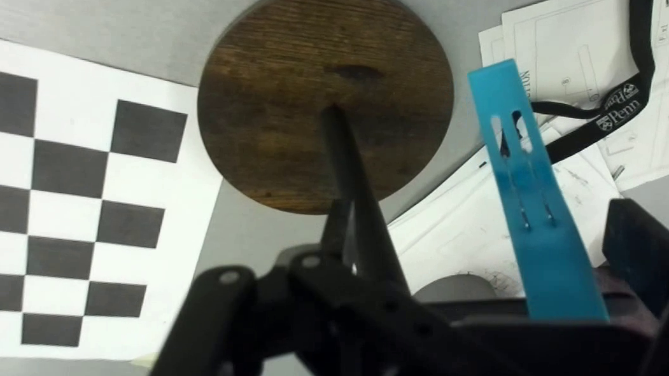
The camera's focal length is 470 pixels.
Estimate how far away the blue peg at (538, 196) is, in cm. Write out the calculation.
True size ≈ 2.1 cm
Edges: (503, 208), (559, 189)
Size in the image = √((559 − 503)² + (208 − 189)²) = 59 px
Depth = focal length × true size ÷ size in the image = 470 × 2.1 ÷ 59 = 16.7 cm
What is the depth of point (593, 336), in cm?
9.2
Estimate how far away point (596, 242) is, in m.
0.47
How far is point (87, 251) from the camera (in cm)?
33.3
